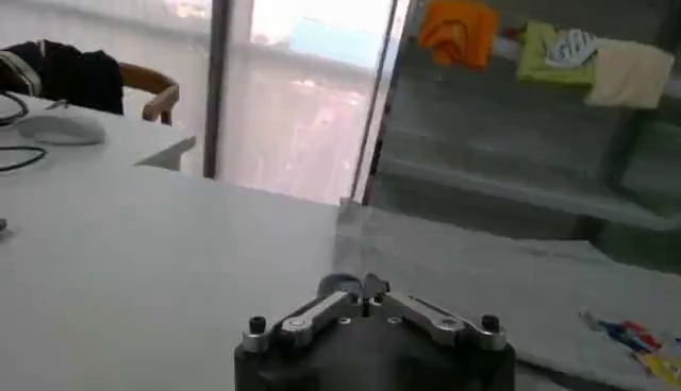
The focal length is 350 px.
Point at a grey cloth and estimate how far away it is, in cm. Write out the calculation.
Location: (533, 282)
Edges: (336, 244), (657, 330)
Size in the image = √((657 - 336)² + (330 - 244)²) = 332 px
True size ≈ 33.8 cm
Distance = focal length · true size / size in the image = 350 · 33.8 / 332 = 35.6 cm
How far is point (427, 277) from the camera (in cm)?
35.8
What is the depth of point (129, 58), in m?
1.558
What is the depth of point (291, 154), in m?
1.635
